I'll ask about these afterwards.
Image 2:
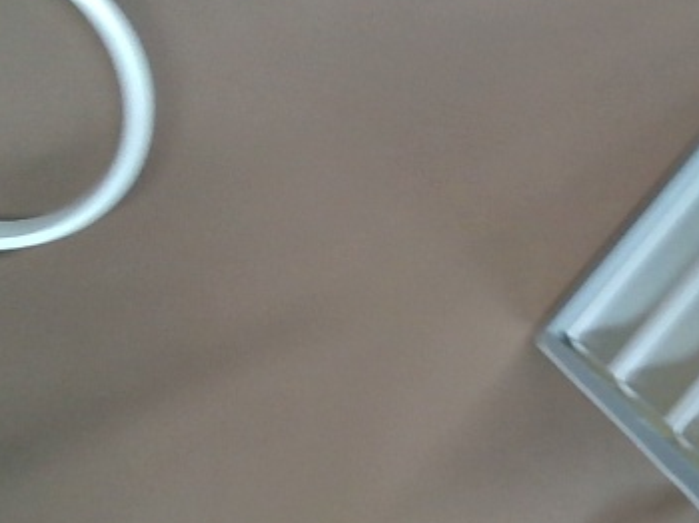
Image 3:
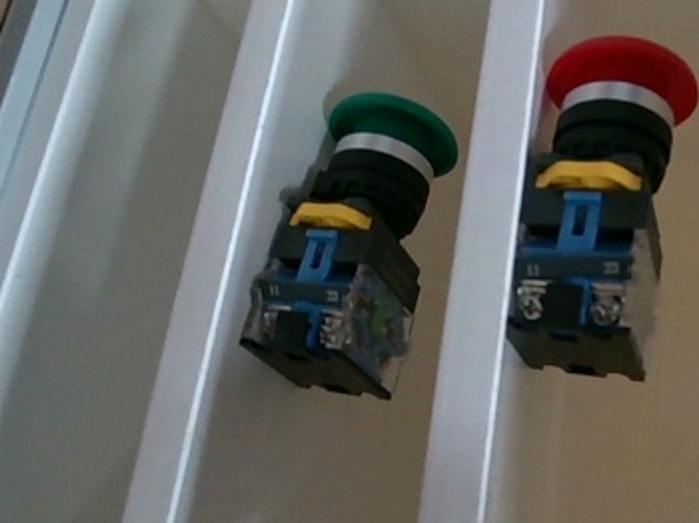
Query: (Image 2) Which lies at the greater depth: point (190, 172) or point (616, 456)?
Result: Point (616, 456) is farther.
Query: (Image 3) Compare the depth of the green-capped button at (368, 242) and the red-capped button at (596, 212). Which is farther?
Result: The green-capped button is the farther one.
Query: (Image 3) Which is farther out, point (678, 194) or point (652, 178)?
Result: Point (678, 194) is the more distant one.
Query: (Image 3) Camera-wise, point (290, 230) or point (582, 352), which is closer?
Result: Point (582, 352) is nearer.
